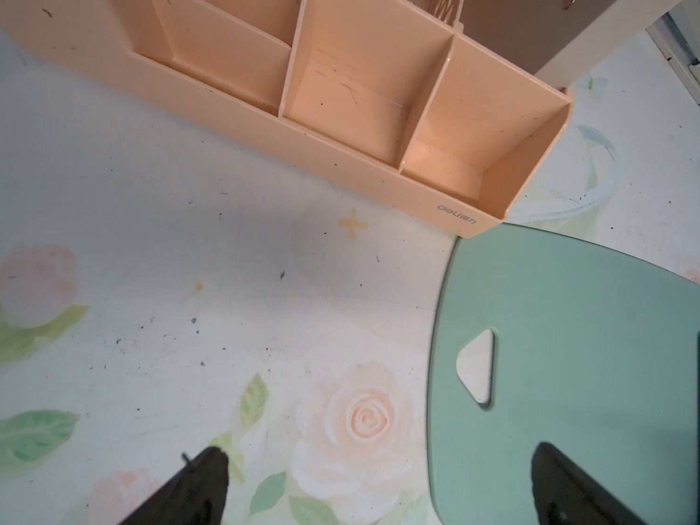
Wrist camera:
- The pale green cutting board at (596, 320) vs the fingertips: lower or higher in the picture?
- higher
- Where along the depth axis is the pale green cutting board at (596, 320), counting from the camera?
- 0.297 m
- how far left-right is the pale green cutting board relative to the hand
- right by 0.203 m
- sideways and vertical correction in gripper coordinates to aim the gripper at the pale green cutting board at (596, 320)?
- right by 0.203 m; down by 0.091 m
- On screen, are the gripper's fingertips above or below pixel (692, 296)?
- below
